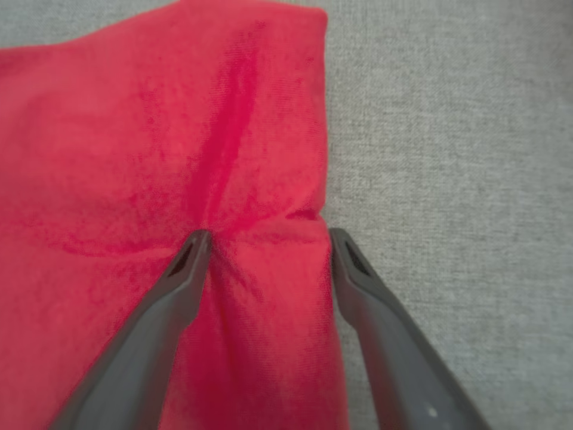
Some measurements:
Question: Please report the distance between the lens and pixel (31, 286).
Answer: Estimated at 9.6 cm.

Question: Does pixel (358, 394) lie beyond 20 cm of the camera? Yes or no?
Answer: No

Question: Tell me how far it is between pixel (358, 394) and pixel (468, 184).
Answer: Approximately 8.0 cm.

